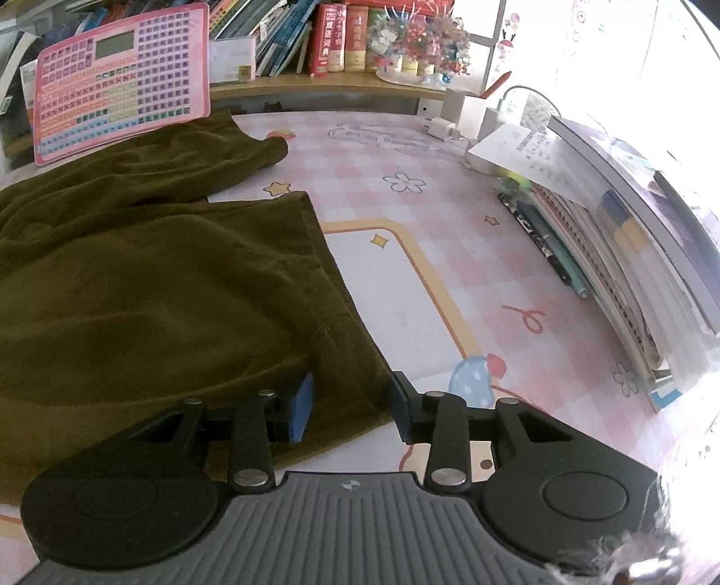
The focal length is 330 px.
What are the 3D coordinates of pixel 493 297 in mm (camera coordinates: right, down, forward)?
(105, -2, 227)

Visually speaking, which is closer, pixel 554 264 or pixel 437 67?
pixel 554 264

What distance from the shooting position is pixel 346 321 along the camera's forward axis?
0.520 ft

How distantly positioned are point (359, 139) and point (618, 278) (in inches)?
12.99

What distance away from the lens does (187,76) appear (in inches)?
14.71

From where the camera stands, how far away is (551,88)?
740 mm

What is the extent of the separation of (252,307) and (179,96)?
405mm

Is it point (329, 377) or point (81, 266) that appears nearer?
point (329, 377)

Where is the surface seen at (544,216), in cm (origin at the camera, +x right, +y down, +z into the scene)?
(20.1, -8.5, 29.5)

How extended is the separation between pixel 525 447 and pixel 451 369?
0.406 ft

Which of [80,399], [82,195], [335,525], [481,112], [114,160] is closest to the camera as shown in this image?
[335,525]

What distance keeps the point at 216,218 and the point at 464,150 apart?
34.5 centimetres

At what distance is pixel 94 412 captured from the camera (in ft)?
0.401

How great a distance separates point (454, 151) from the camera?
0.403 m

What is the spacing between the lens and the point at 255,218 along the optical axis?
23.9 centimetres

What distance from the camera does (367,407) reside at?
14.2 cm

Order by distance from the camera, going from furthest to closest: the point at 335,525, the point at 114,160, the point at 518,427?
1. the point at 114,160
2. the point at 518,427
3. the point at 335,525

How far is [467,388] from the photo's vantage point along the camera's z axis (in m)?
0.176

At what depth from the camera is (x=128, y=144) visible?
1.040ft

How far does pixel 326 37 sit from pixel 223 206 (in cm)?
41.3

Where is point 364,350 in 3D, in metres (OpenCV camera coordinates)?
(0.007, 0.023, 0.149)

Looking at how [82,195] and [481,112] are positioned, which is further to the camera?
[481,112]

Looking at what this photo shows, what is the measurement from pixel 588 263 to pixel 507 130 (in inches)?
6.91
